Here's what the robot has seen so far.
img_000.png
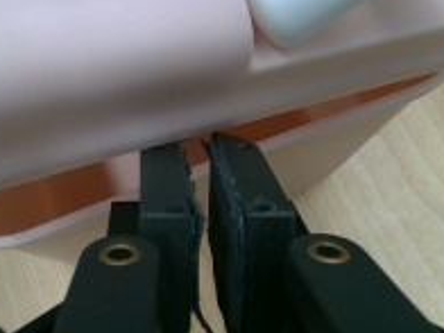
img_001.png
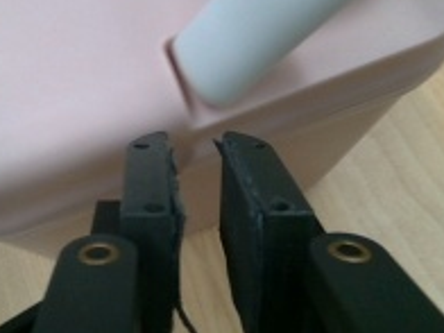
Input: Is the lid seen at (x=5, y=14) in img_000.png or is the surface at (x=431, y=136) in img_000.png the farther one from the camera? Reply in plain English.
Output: That would be the surface at (x=431, y=136) in img_000.png.
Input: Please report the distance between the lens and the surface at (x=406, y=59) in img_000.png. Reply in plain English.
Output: I'd estimate 11.0 centimeters.
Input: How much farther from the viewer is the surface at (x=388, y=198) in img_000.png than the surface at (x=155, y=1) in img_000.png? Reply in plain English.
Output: Looks like 17.7 centimeters.
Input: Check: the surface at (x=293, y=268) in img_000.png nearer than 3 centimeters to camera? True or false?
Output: false
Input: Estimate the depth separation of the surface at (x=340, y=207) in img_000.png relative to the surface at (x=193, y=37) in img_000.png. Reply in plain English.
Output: The surface at (x=340, y=207) in img_000.png sits 17.1 centimeters further back.
